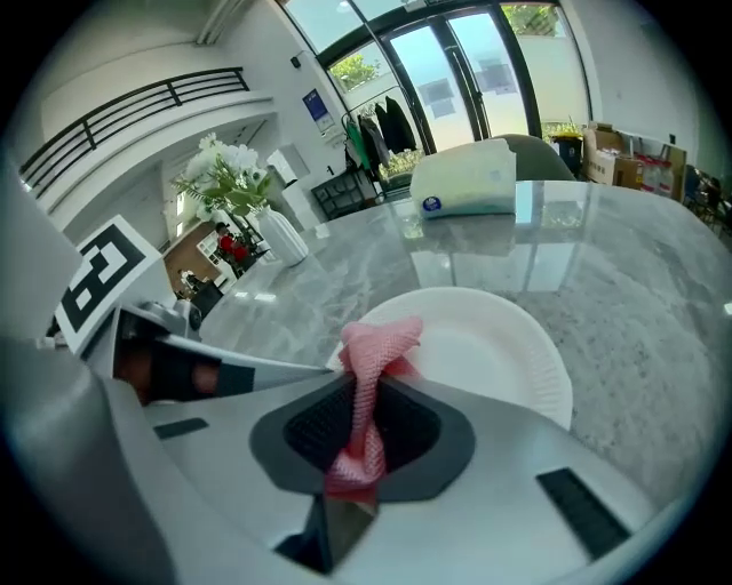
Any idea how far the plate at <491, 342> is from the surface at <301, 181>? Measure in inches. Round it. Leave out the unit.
133

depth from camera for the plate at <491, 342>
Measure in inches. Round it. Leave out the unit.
4

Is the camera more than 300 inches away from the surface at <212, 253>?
No

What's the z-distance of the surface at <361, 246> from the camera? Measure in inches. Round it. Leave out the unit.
11

